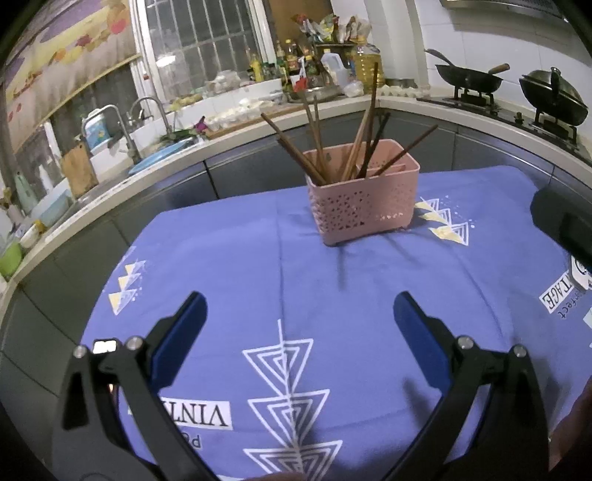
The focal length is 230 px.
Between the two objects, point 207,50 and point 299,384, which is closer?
point 299,384

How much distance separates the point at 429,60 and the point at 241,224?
1.357 meters

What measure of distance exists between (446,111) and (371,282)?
0.685 meters

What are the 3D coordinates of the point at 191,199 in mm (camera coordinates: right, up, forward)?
(-360, 116, 689)

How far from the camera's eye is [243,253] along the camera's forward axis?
0.366m

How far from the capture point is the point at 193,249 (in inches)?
15.53

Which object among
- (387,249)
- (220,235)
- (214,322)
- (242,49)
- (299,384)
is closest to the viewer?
(299,384)

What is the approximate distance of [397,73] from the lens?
1006mm

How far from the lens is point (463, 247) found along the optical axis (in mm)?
288

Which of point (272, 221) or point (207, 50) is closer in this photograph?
point (272, 221)

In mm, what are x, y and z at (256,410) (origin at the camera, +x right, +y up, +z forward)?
(-45, -182, 182)

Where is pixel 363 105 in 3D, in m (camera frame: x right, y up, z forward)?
(0.261, 0.530, 0.808)

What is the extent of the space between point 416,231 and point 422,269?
0.263 ft

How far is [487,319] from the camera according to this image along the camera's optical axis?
19.7 centimetres

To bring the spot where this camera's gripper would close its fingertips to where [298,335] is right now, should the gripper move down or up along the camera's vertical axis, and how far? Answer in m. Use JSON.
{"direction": "down", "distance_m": 0.081}

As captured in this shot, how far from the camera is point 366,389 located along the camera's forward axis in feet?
0.604

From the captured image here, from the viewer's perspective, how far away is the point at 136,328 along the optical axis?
0.272 meters

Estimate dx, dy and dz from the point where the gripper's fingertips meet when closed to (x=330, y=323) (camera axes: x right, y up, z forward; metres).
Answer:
(0.036, -0.068, 0.120)

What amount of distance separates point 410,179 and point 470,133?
0.529 m

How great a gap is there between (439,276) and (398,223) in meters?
0.111

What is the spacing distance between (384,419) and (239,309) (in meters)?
0.221

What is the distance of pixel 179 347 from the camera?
7.3 centimetres

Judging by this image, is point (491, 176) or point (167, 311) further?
point (491, 176)

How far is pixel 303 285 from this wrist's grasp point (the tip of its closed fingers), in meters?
0.171

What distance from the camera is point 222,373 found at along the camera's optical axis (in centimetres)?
21.7

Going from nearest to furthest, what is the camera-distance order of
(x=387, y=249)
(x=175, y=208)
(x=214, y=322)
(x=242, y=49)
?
(x=214, y=322), (x=387, y=249), (x=175, y=208), (x=242, y=49)

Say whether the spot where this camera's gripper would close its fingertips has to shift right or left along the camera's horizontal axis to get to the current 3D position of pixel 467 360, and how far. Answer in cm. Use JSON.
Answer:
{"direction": "right", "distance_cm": 5.5}
